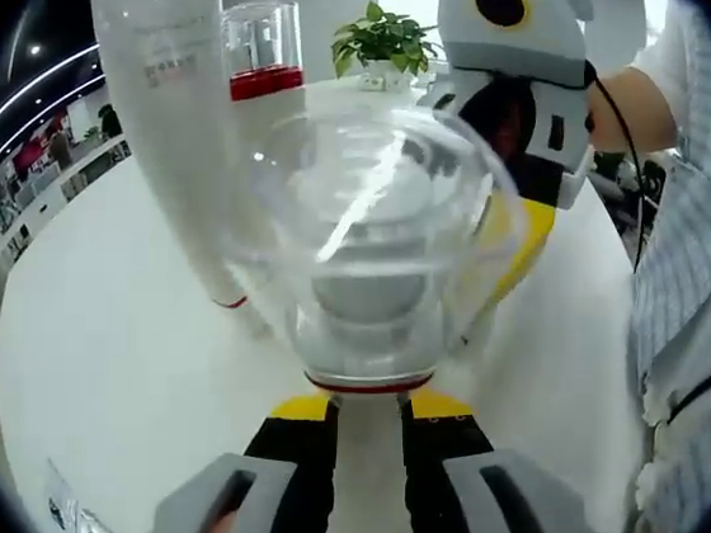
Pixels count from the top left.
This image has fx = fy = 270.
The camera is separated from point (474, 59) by 101 mm.
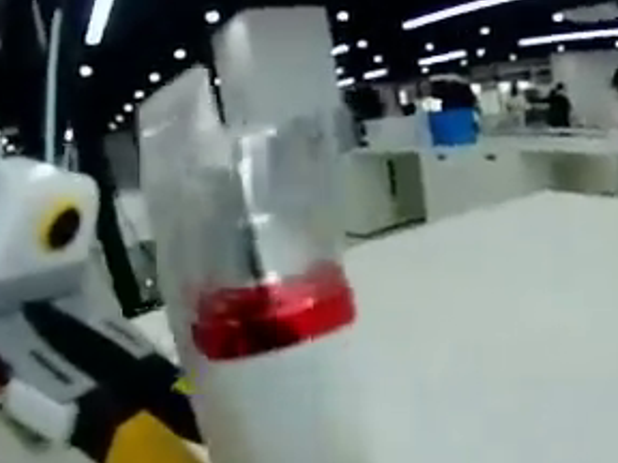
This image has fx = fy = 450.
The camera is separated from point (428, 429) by 228 mm.
